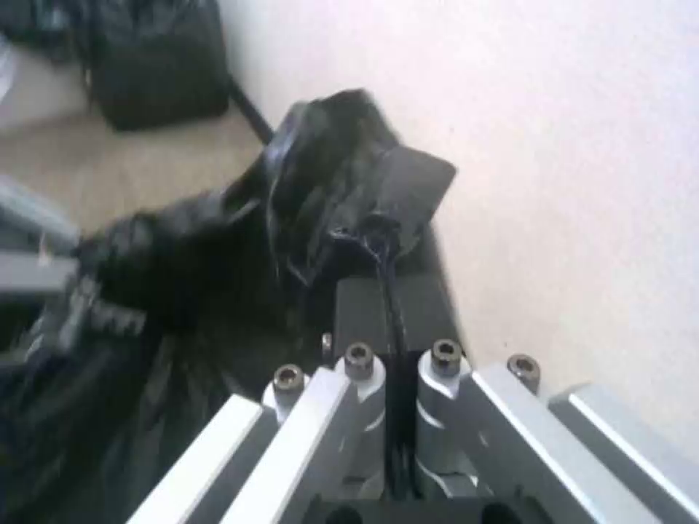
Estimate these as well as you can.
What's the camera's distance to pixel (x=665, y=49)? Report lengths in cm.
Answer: around 28.7 cm
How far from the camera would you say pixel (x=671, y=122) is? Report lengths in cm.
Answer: around 29.7 cm
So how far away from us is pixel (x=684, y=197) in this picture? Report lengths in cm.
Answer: around 30.5 cm
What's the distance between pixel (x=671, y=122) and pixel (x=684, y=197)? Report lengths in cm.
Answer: around 5.0 cm
